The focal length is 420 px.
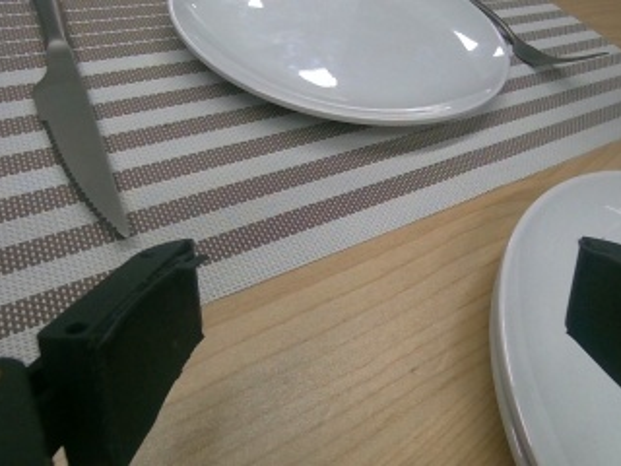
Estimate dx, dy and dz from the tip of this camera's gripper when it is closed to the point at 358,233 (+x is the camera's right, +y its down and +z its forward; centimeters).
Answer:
(0.2, -0.6, 6.1)

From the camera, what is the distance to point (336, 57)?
244 mm

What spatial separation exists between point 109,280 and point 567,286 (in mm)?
158

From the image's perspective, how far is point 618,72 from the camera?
298mm

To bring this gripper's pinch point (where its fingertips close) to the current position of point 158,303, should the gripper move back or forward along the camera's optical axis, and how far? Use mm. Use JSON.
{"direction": "back", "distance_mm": 38}

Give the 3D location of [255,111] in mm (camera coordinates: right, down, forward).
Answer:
(-27, -60, 210)

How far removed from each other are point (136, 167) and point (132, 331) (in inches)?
5.02

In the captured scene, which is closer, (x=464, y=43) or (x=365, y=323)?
(x=365, y=323)

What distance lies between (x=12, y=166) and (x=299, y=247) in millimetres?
116

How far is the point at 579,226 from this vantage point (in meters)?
0.17

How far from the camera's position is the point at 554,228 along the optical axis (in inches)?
6.37

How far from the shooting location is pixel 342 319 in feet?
0.49

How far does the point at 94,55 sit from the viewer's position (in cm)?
21.8

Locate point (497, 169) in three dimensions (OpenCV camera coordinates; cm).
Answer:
(9.7, -3.2, 21.0)

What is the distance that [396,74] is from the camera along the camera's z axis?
24.2 centimetres

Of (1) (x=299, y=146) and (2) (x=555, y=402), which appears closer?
(2) (x=555, y=402)

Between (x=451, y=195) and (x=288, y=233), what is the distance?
8.1 centimetres

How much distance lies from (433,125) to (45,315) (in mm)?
193

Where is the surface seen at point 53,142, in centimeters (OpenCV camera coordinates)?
(-10.5, -3.7, 17.8)

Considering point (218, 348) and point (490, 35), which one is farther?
point (490, 35)

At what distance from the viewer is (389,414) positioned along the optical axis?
131mm

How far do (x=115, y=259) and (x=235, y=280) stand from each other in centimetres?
4.2

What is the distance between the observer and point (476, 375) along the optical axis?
0.468ft

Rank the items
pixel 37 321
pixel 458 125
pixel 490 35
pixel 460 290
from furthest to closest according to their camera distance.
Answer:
pixel 490 35 > pixel 458 125 > pixel 460 290 > pixel 37 321

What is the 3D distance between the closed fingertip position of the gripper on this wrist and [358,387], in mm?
50

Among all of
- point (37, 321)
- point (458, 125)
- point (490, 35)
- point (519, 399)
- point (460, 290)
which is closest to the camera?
point (519, 399)

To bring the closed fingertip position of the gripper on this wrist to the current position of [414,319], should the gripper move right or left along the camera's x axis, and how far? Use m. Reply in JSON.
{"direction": "right", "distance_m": 0.020}
